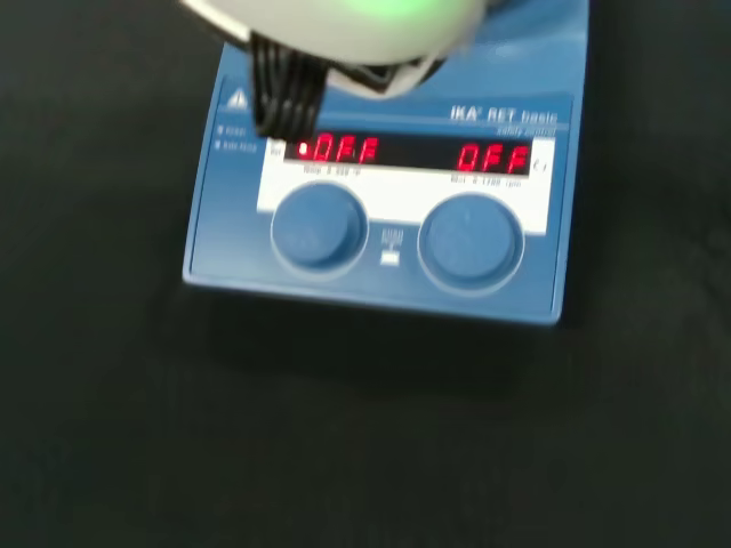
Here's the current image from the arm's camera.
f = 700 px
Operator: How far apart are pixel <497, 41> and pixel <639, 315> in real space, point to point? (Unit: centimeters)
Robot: 13.1
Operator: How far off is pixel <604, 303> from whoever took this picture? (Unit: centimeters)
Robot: 29.9
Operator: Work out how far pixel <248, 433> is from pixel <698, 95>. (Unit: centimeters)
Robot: 26.7
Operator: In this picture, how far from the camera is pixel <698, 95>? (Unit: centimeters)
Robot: 34.5
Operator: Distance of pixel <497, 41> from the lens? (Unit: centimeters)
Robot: 30.2
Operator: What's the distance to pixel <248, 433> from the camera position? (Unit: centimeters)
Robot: 28.8
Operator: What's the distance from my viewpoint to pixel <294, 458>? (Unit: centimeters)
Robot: 28.1
